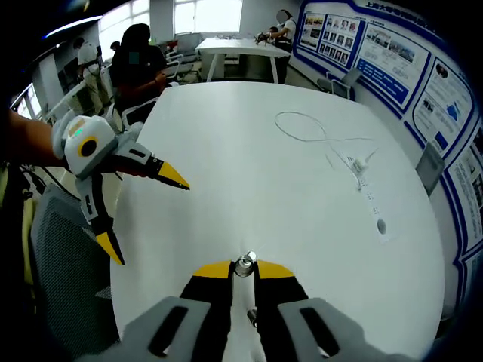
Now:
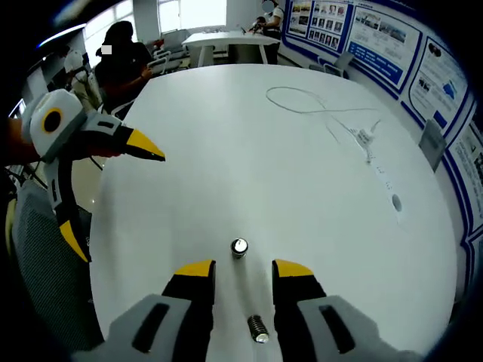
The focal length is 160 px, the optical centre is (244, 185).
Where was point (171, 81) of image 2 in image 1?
[186, 96]
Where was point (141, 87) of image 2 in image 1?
[155, 93]
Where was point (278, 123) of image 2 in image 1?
[282, 151]
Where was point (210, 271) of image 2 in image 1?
[229, 273]
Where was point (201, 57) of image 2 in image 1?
[213, 64]
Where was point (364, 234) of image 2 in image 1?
[346, 254]
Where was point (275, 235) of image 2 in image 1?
[271, 250]
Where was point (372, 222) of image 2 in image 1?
[354, 243]
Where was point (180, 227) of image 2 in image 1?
[196, 238]
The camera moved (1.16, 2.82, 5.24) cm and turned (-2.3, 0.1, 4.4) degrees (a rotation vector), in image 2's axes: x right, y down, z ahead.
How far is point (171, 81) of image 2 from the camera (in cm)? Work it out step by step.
Same point in image 1: (186, 96)
Lens distortion: too large to triangulate
Depth by eye ≈ 42.5 cm
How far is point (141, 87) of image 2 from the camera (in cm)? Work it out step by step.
Same point in image 1: (155, 93)
Lens distortion: too large to triangulate
Depth by eye ≈ 73.0 cm
